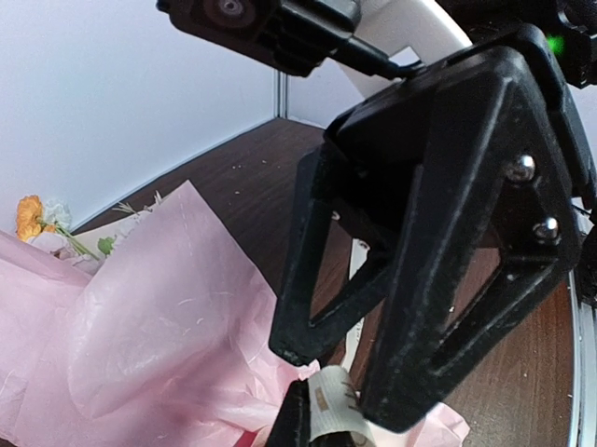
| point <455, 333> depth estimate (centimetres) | 7 |
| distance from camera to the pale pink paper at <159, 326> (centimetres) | 18 |
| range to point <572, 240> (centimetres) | 7 |
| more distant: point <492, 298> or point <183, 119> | point <183, 119> |
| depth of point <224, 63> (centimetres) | 59 |
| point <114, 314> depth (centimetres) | 16 |
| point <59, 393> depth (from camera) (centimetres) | 12 |
